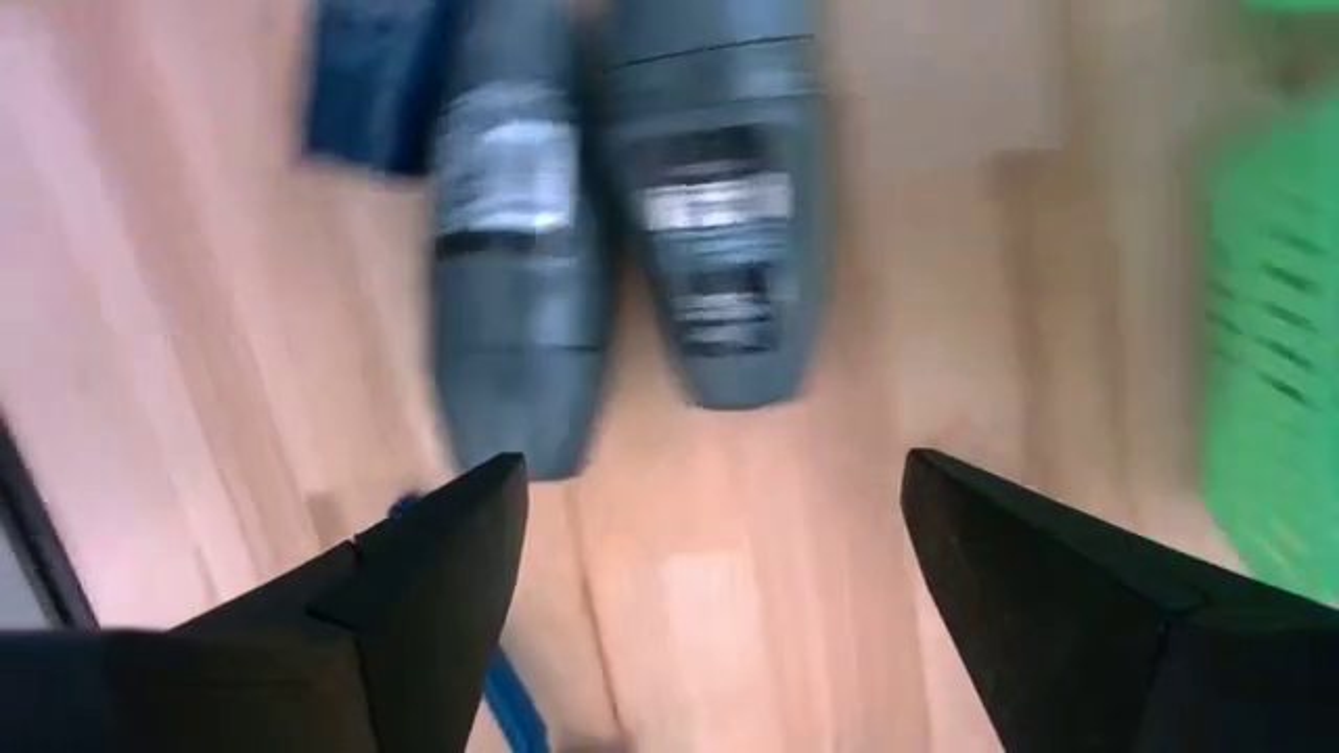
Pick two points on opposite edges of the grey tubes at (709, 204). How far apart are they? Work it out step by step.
Actual size ~ 4.0 cm
Endpoints: (624, 204), (825, 204)
Apparent size = 825 - 624 = 201 px
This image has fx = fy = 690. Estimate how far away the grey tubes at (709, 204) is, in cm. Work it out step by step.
Depth = focal length * actual size / apparent size = 690 * 4.0 / 201 = 13.7 cm
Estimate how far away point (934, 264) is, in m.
0.163
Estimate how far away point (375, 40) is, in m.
0.143
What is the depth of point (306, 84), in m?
0.146
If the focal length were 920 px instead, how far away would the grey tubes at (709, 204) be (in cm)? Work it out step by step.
Depth = focal length * actual size / apparent size = 920 * 4.0 / 201 = 18.3 cm
